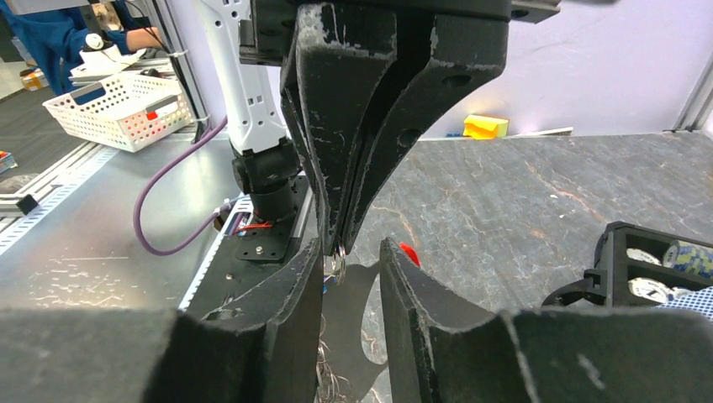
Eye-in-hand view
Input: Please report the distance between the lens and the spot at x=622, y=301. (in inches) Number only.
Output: 14
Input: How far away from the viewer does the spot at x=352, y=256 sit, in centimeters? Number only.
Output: 50
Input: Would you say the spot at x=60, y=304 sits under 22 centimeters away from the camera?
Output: no
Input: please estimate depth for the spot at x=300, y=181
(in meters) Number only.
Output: 0.62
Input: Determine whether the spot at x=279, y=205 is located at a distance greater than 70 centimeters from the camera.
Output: no
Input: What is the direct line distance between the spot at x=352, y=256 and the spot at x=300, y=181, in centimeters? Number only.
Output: 19
